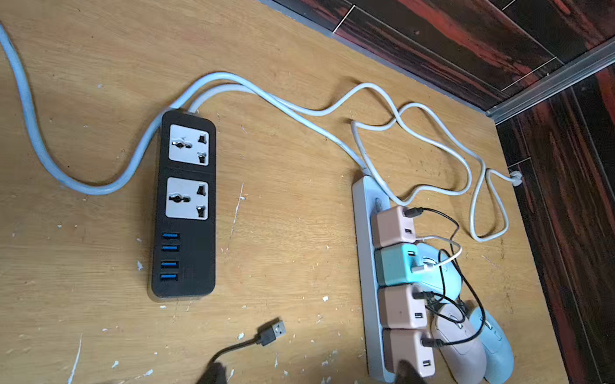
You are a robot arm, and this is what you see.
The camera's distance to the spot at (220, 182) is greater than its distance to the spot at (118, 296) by 78 millimeters.
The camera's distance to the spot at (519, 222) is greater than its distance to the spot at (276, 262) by 330 millimeters.
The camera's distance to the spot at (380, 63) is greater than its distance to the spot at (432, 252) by 136 millimeters.
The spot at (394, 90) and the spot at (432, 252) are 284 millimeters apart.
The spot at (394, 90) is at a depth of 544 millimeters.
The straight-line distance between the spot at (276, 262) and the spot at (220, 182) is 99 millimeters.
